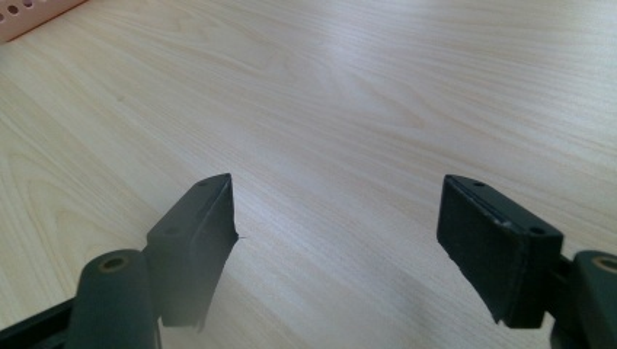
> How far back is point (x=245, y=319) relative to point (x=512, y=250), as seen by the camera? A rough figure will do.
around 71 mm
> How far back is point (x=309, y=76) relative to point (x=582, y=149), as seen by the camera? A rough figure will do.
around 65 mm
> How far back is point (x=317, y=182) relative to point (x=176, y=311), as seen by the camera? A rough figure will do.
around 104 mm
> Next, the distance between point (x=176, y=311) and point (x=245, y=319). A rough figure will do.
around 75 mm
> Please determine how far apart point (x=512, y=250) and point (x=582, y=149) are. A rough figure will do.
around 141 mm
